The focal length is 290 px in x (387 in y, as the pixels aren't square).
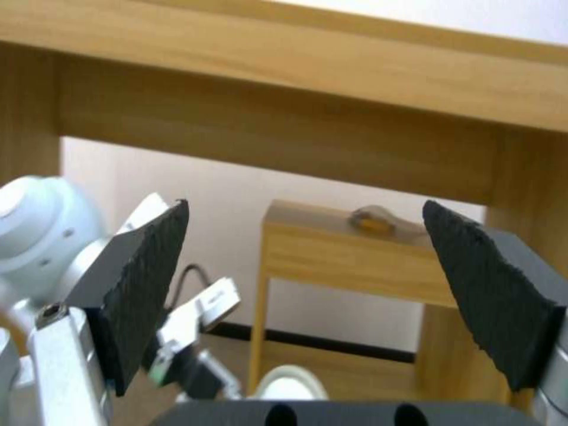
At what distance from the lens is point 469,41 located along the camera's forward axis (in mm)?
463

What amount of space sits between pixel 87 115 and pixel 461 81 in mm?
911

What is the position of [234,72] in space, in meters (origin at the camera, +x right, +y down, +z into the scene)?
(-0.083, -0.171, 0.468)

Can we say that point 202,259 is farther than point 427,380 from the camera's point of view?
Yes

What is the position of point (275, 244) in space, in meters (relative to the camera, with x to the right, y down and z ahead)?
(-0.020, 0.051, 0.607)

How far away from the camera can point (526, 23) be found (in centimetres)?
112.9

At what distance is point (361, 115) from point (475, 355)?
0.558 metres

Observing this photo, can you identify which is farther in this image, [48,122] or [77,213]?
[48,122]

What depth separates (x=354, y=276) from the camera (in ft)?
2.048

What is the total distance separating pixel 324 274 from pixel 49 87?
0.799m

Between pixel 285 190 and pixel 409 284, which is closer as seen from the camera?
pixel 409 284

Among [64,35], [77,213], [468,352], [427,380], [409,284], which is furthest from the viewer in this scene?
[427,380]

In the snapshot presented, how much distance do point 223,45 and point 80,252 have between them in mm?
308

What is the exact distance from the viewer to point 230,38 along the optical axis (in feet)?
1.524

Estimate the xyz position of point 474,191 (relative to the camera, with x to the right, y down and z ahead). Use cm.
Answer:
(56.7, -4.5, 85.2)

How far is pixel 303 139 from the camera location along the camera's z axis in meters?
0.819

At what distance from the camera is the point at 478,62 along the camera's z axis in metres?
0.465

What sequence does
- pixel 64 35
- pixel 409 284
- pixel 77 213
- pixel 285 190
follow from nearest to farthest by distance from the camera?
pixel 77 213, pixel 64 35, pixel 409 284, pixel 285 190

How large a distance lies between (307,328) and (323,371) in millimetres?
307

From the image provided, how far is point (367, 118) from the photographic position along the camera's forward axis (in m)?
0.814

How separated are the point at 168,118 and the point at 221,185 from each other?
390 mm

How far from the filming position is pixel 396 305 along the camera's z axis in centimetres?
122.4

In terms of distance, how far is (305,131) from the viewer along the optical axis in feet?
2.678
